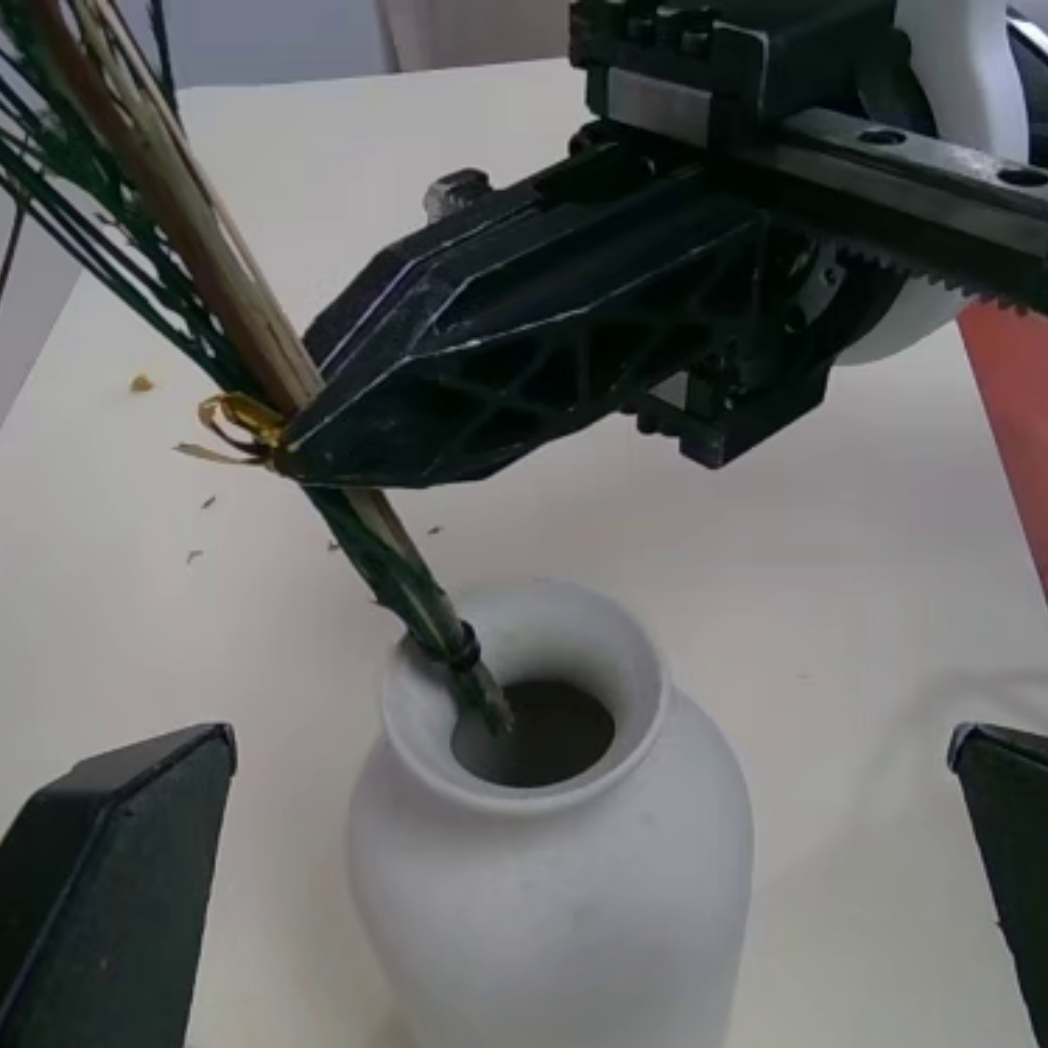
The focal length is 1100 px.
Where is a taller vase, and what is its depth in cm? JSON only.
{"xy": [549, 873], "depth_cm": 17.6}
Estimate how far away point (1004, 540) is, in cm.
35.4
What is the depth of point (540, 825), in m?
0.17
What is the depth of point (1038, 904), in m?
0.09
